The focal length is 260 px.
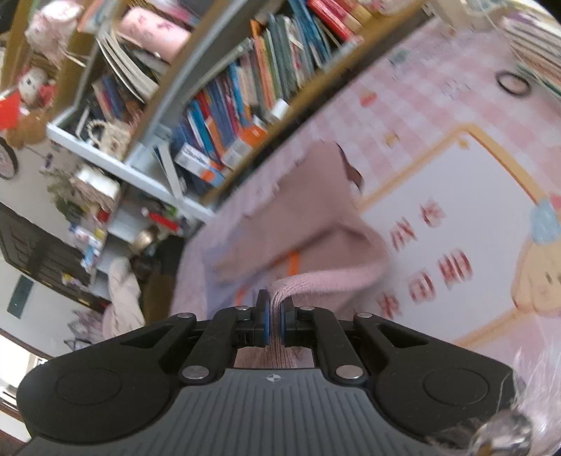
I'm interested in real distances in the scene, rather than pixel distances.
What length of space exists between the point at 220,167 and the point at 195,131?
0.425 ft

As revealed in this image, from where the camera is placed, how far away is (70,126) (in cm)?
57.1

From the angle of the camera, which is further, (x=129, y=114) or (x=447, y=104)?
(x=129, y=114)

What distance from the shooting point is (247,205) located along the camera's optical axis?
0.605 metres

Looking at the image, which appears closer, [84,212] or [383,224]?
[383,224]

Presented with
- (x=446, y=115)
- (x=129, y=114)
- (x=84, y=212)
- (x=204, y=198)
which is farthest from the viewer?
(x=84, y=212)

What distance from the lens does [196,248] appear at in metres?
0.777

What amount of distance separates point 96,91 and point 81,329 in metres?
2.514

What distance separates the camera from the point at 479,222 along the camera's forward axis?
0.177m

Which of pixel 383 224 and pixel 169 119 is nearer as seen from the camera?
pixel 383 224

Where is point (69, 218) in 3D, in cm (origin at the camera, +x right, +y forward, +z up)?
(-109.4, 111.1, 8.5)

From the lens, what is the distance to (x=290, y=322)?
3.73 inches

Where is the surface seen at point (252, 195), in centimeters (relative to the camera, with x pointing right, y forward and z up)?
(-4.2, 60.2, 8.9)

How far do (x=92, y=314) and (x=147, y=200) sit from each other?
6.389ft

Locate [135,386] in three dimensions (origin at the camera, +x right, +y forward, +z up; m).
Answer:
(-0.031, 0.047, -0.035)

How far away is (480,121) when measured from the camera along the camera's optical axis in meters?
0.202

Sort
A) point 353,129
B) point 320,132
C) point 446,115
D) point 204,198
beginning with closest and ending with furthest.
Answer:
point 446,115
point 353,129
point 320,132
point 204,198

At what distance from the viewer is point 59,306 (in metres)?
1.971

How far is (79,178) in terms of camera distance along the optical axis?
643mm

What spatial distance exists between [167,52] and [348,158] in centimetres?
43.5

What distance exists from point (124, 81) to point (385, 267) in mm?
614

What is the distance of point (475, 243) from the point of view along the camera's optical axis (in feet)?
0.574

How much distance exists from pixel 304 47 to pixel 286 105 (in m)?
0.155
